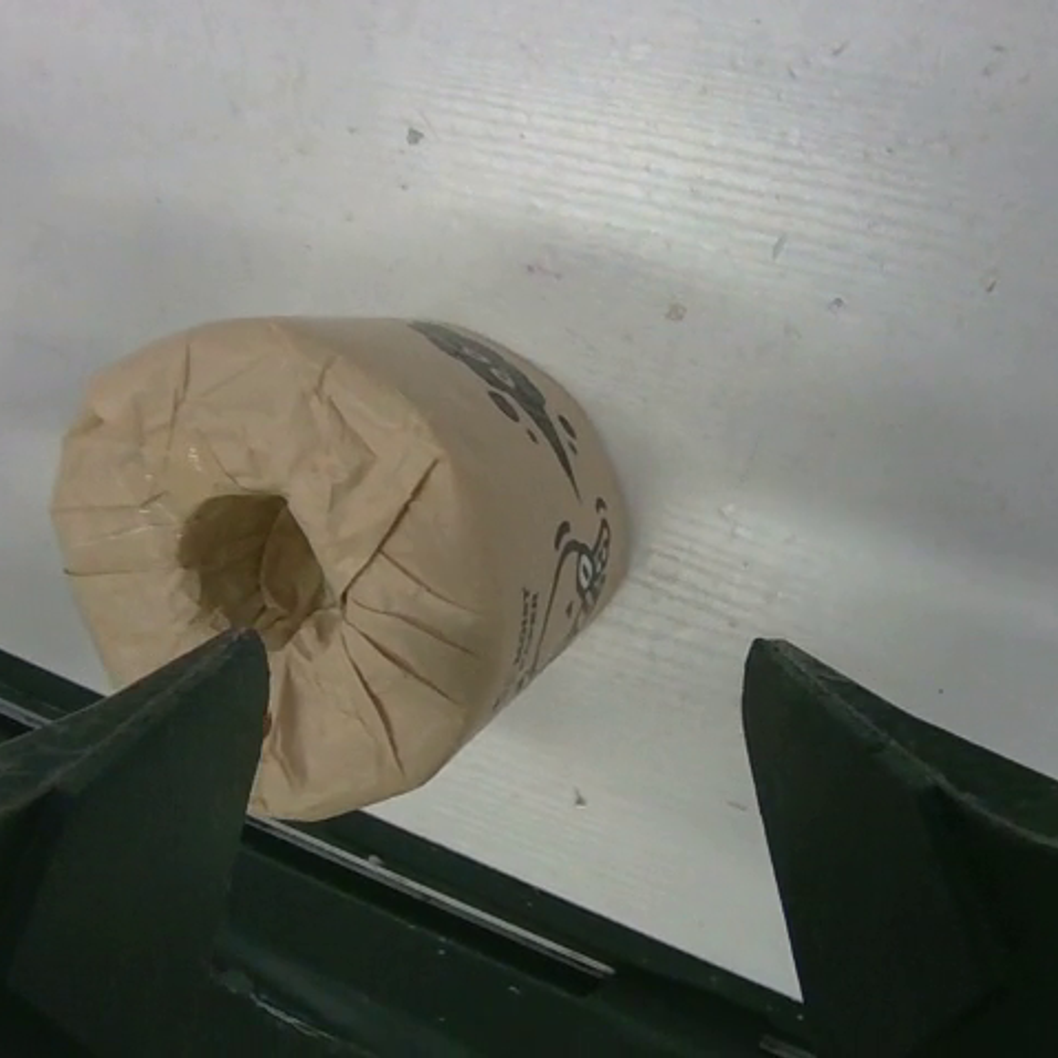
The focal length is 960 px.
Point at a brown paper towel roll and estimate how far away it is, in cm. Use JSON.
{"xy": [336, 487], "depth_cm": 18.5}
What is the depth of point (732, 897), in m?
0.303
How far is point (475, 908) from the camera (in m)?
0.334
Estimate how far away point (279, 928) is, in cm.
35.3
